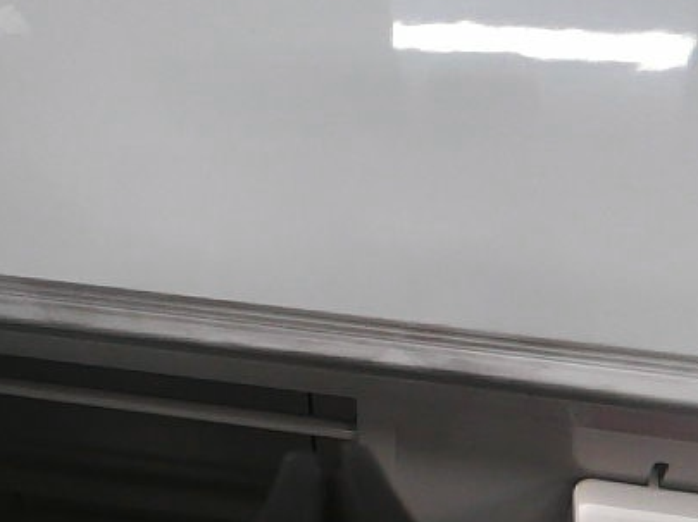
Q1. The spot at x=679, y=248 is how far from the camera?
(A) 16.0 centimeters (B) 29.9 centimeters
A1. B

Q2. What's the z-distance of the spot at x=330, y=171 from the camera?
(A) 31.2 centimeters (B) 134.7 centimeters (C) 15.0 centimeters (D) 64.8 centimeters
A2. A

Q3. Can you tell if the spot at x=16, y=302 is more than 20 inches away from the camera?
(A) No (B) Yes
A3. A

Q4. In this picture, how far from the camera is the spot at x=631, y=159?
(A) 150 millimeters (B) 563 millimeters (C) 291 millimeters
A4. C

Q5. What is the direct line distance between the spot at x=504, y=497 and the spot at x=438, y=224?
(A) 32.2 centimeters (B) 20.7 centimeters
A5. B

